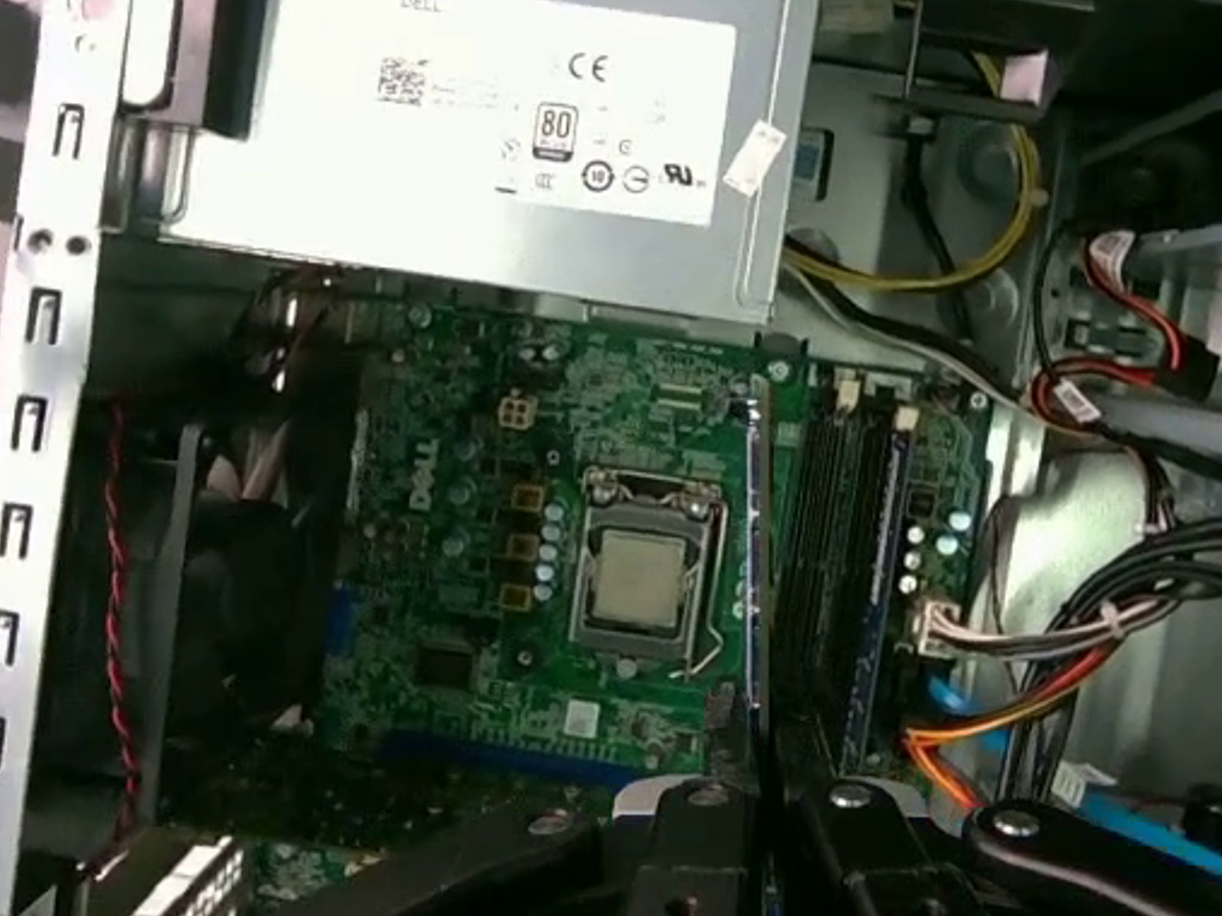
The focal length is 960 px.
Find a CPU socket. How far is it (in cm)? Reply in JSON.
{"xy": [647, 572], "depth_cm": 34.2}
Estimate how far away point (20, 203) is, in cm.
19.1
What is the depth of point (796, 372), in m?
0.346
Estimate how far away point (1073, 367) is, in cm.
30.2
